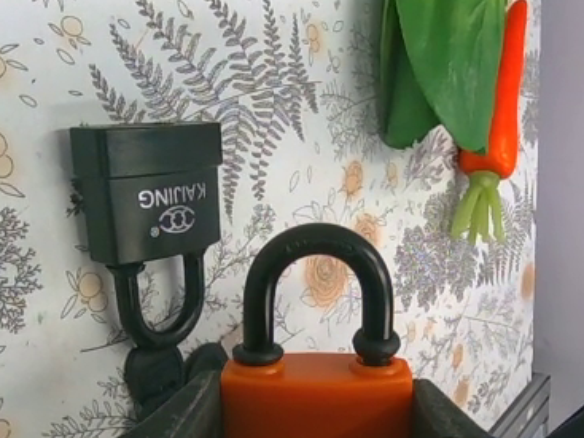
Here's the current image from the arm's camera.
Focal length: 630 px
**If someone who confuses left with right were asked to point at the object on the right here, which would they point at, the black steel shackle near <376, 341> or the black padlock near <147, 177>?**
The black padlock.

**Along the camera's left-right direction, which way would the black padlock near <147, 177> have to move to get closer to the black steel shackle: left or right?**
Right.

**Imagine walking toward the camera from a point far beyond both objects along its line of sight. Which would you reach second, the black padlock near <147, 177> or the black steel shackle?**
The black steel shackle.

